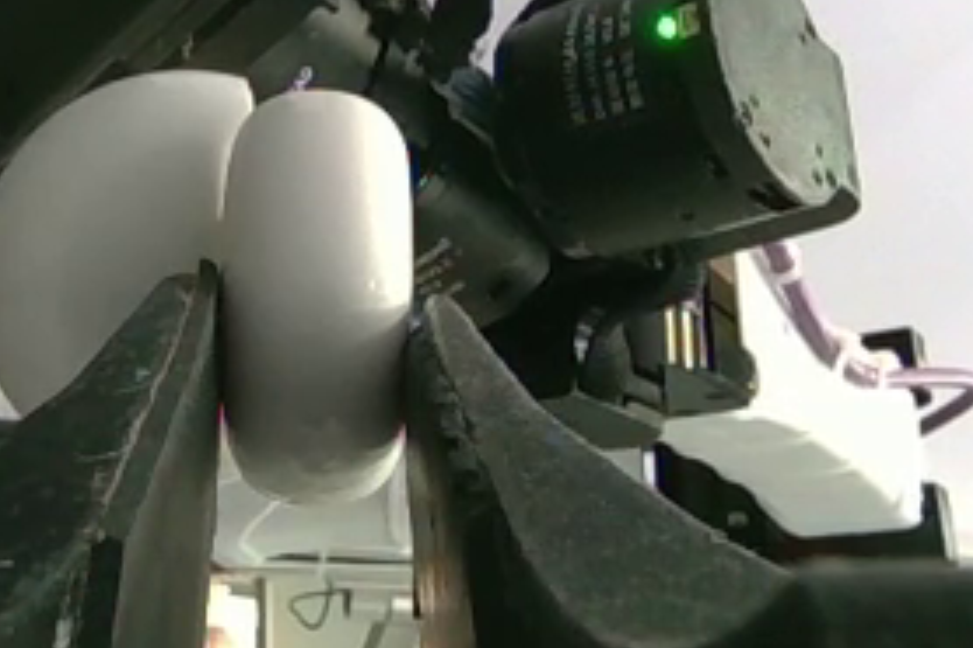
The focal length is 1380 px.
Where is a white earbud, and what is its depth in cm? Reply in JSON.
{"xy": [316, 260], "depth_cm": 13.6}
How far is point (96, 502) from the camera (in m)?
0.084
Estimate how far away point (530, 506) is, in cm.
8.3
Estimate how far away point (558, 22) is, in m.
0.287
